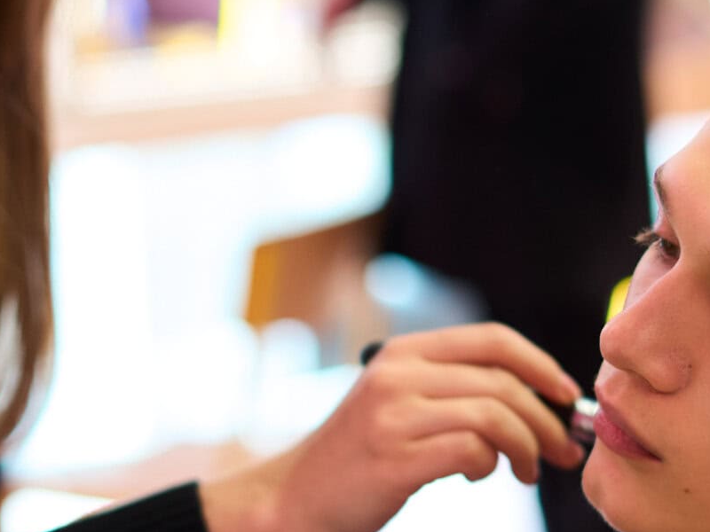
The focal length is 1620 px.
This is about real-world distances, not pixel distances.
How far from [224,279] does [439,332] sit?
3.54 metres

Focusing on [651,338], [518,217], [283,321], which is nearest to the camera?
[651,338]

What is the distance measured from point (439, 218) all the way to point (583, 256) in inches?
8.0

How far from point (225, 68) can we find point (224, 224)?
2.08ft

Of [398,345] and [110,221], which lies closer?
[398,345]

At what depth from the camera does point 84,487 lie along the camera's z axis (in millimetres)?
2103

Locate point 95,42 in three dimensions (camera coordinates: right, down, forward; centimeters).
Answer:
(-59, -51, 377)

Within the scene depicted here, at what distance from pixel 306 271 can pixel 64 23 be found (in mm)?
1203

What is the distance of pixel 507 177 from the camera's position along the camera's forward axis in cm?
205

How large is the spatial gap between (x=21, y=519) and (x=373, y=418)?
1911 millimetres

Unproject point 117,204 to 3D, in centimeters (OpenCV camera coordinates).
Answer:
(-61, -16, 423)

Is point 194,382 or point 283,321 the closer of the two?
point 283,321

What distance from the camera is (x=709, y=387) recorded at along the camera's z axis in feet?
2.56

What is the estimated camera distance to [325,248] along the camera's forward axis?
237 centimetres

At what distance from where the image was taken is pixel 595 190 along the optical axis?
2.01 meters

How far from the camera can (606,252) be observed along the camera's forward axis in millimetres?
2014

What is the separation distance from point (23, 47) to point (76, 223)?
120 inches

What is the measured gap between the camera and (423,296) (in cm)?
251

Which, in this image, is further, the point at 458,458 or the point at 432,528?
the point at 432,528

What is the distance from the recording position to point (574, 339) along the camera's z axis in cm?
207

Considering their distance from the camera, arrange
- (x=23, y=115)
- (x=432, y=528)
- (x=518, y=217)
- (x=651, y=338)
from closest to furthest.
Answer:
1. (x=651, y=338)
2. (x=23, y=115)
3. (x=518, y=217)
4. (x=432, y=528)

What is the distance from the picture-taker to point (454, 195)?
2.09 metres

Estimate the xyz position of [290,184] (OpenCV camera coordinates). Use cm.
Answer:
(-18, -22, 453)
